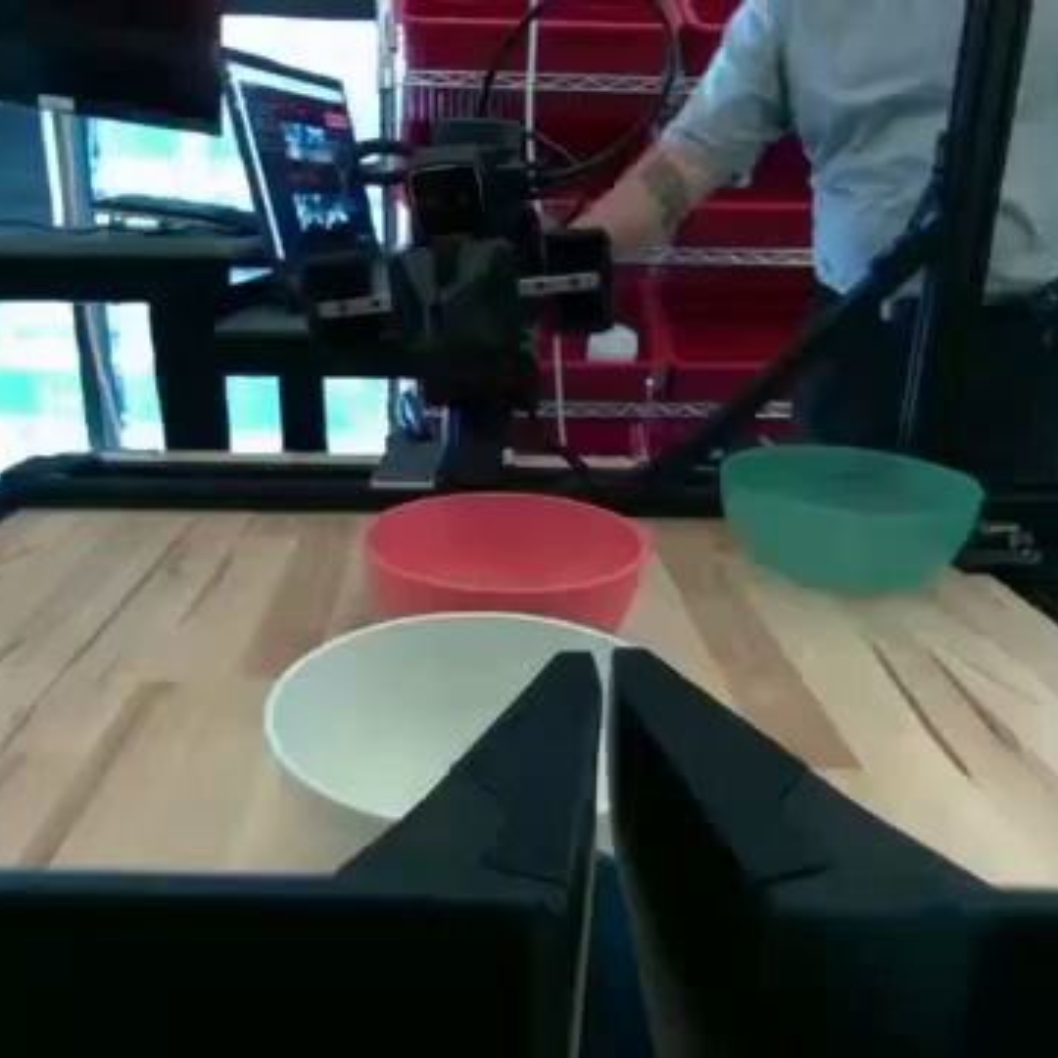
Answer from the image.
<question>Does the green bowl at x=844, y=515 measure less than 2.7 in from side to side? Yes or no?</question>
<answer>no</answer>
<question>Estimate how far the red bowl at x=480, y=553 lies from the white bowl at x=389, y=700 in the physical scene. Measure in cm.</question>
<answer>My estimate is 19.6 cm.</answer>
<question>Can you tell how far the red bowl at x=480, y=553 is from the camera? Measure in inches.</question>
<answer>22.1 in, roughly.</answer>
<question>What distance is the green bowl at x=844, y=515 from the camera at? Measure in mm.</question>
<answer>About 601 mm.</answer>
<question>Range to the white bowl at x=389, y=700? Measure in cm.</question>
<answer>Roughly 37.5 cm from the viewpoint.</answer>
